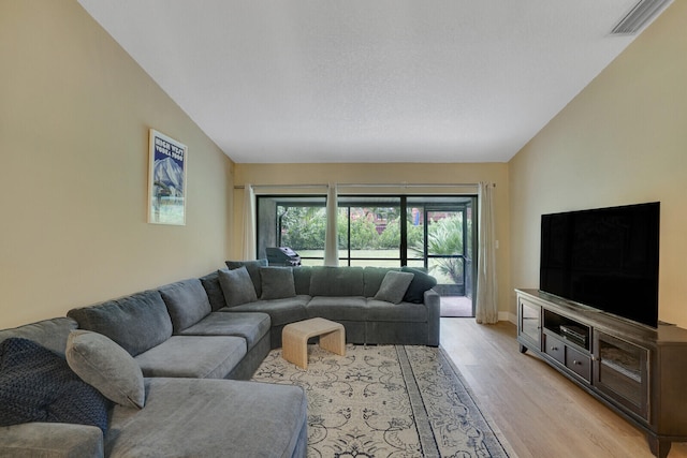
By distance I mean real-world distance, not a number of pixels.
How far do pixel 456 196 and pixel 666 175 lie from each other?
263 cm

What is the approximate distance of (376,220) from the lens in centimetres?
479

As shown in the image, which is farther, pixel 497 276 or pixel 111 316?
pixel 497 276

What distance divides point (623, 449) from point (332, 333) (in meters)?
2.32

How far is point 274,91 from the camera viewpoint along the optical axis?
301cm

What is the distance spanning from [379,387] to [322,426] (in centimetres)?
67

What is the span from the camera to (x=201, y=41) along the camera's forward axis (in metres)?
2.38

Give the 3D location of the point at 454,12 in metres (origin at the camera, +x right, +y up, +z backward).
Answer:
(0.77, 1.50, -2.10)

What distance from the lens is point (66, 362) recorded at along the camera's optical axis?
143cm

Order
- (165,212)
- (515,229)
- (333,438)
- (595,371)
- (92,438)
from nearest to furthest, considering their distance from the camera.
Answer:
(92,438) < (333,438) < (595,371) < (165,212) < (515,229)

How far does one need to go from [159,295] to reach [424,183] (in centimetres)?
366

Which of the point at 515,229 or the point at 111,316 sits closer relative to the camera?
the point at 111,316

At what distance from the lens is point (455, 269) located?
15.8ft

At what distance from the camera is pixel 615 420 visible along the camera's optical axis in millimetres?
2102

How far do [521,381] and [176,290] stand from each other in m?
3.20

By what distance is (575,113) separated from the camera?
3.08m

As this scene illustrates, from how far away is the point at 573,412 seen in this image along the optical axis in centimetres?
220

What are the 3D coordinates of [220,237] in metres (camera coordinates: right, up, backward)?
(-1.79, -0.12, -4.43)

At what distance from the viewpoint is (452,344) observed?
139 inches

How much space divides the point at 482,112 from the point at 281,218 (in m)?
3.19

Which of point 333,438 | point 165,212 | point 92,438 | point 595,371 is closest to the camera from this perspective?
point 92,438

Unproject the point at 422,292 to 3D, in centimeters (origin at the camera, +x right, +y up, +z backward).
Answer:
(95, -77, -368)
